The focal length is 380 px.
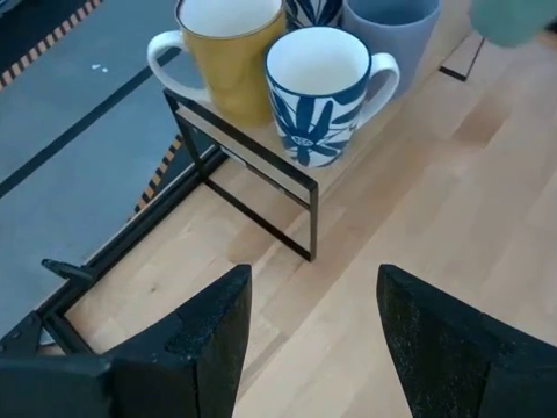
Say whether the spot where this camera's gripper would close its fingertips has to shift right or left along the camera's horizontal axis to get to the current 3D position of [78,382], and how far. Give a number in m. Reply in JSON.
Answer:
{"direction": "left", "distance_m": 0.029}

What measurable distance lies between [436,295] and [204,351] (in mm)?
51

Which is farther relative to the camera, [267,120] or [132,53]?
[132,53]

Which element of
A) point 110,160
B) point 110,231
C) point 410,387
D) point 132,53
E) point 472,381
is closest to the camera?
point 472,381

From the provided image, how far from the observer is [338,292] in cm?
46.5

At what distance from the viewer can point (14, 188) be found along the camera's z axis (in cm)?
158.4

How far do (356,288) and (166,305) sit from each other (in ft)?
0.789

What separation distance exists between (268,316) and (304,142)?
23.2cm

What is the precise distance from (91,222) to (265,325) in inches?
49.28

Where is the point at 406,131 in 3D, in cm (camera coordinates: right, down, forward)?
(19.5, -11.8, 57.2)

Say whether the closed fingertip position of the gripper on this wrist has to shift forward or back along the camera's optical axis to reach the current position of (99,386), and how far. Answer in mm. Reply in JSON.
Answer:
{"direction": "back", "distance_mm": 74}

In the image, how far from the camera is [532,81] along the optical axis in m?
0.601

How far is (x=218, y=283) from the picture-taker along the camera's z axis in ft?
0.298

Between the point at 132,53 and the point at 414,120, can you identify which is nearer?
the point at 414,120

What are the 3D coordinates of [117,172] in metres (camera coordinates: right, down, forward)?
(-0.681, -0.155, 1.587)

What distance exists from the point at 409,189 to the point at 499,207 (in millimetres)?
119

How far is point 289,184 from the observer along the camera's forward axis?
13.76 inches

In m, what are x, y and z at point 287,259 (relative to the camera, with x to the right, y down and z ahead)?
(0.011, 0.066, 0.490)

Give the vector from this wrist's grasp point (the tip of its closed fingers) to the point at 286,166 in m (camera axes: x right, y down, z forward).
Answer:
(-0.003, -0.059, 0.234)

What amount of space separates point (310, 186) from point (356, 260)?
188 millimetres

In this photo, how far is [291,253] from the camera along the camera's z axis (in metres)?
0.494

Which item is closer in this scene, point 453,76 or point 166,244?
point 166,244

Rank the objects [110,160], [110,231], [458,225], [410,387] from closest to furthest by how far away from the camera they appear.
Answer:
[410,387] → [458,225] → [110,231] → [110,160]

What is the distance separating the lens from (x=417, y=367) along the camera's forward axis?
0.081m

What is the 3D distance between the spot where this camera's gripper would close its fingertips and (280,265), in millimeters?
382

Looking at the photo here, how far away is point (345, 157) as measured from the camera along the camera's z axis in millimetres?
379

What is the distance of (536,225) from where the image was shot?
1.591 feet
